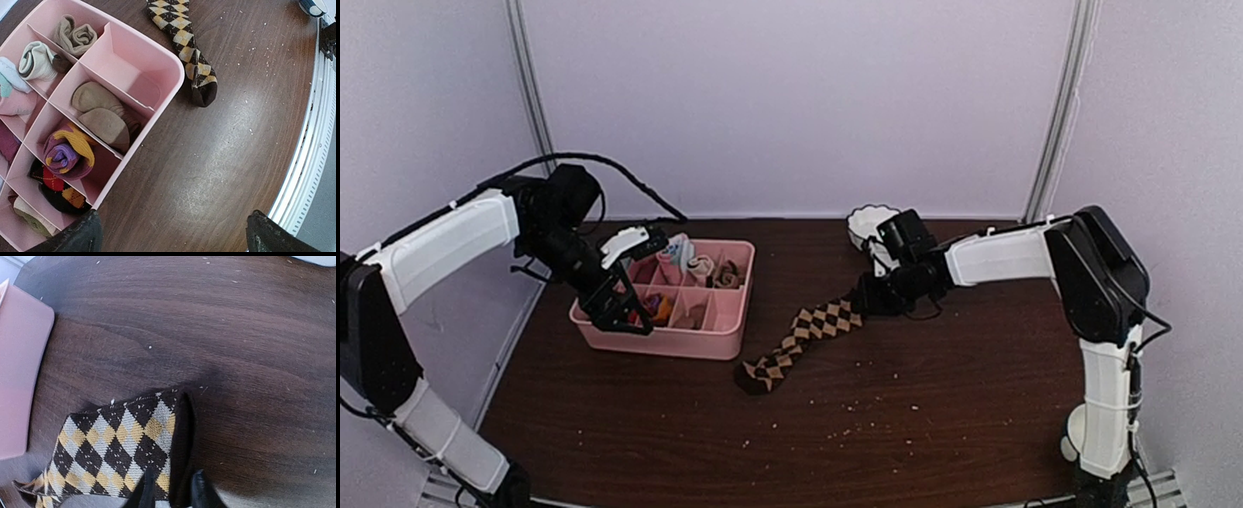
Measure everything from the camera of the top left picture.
Ignoring sideways offset, the metal rail at (309, 137) is ahead of the fingertips along the gripper's pointing direction by 22.9 cm.
Relative to my fingers, the metal rail at (309, 137) is on my right.
